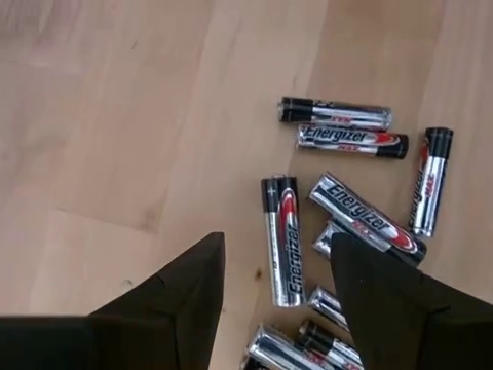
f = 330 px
Prompt: Along the line the hand is pointing, how far ahead of the fingertips does the dark battery at (299, 109) lie?
(A) 7 cm
(B) 3 cm
(C) 16 cm
Response: (B) 3 cm

Prompt: Where does the dark battery at (299, 109) lie vertically with respect to the gripper's line of approach, according to the wrist camera?
(A) up: 4 cm
(B) down: 4 cm
Response: (A) up: 4 cm

Prompt: For the next grasp on the silvery battery at (356, 215), shift left or shift right?
(A) left
(B) right
Response: (B) right

Prompt: How far to go forward till I'm level with the silvery battery at (356, 215)? Give it in centimeters. A rough figure will do.
Response: 2 cm.

